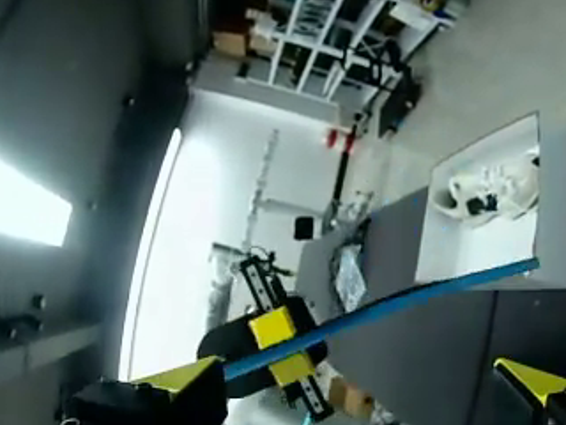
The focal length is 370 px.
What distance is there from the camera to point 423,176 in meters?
2.96

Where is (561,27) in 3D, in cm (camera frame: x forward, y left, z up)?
(147.3, -147.5, 108.9)

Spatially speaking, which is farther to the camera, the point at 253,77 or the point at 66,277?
the point at 253,77

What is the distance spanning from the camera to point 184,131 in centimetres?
513.5

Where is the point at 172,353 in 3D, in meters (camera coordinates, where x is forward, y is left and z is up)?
(4.506, 1.505, -1.773)

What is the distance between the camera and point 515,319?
57.0 centimetres

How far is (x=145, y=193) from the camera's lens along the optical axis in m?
4.83

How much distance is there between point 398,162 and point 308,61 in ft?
6.24

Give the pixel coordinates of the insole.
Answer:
(402,301)

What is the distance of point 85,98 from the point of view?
3665 mm

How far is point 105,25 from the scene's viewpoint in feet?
11.26

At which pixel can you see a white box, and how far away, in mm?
[508, 232], 654 mm

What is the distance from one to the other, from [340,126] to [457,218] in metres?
4.66

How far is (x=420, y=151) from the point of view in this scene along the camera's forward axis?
3147 mm

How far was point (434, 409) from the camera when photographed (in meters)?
0.74

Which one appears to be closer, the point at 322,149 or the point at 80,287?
the point at 80,287

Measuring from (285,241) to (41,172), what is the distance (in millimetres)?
2925

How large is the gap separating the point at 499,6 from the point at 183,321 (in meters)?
4.80

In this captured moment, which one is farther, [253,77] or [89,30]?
[253,77]
